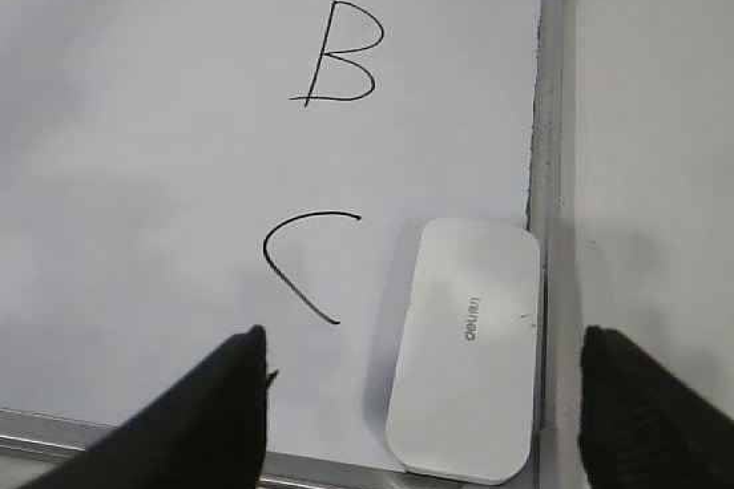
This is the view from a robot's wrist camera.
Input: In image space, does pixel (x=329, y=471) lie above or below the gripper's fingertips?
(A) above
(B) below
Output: B
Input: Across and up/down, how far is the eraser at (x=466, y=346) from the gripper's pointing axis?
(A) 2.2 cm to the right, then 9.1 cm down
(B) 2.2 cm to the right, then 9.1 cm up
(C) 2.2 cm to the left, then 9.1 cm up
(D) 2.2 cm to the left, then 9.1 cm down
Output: A
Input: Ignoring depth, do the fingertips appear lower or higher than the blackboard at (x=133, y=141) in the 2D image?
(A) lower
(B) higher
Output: A
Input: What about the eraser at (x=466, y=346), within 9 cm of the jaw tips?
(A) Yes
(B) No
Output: B
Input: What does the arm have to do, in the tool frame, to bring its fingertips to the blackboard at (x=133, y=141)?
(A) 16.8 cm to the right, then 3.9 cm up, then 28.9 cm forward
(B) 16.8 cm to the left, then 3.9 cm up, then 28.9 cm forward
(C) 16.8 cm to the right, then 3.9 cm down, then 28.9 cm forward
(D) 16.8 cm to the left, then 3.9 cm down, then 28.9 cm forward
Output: D
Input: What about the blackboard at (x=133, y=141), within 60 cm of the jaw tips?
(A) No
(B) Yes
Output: B
